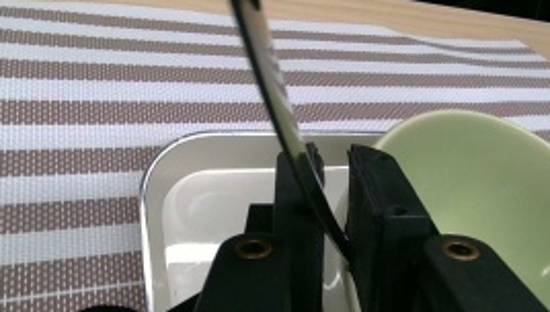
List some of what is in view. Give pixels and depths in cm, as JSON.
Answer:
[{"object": "green bowl", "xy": [503, 214], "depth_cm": 17.6}]

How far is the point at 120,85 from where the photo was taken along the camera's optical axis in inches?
7.90

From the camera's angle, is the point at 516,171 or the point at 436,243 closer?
the point at 436,243

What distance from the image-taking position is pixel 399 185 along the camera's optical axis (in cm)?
9.0

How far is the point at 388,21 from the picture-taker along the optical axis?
320 mm

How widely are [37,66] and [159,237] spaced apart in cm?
9.3

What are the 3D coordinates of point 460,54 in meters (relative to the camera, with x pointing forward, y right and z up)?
(0.299, 0.127, 0.069)

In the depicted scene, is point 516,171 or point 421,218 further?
point 516,171

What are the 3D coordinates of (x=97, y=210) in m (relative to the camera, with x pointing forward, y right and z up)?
(0.169, -0.066, -0.020)

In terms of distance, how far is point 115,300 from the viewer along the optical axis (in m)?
0.15

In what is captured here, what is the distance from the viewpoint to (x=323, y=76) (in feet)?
0.79

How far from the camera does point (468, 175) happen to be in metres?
0.17

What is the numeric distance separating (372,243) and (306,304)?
17 mm

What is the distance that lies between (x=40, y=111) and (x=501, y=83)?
0.26 metres

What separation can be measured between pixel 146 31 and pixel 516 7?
119.1 cm

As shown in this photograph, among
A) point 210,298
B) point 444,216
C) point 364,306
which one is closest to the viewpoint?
point 210,298

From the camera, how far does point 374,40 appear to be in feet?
0.94

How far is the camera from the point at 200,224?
0.570ft
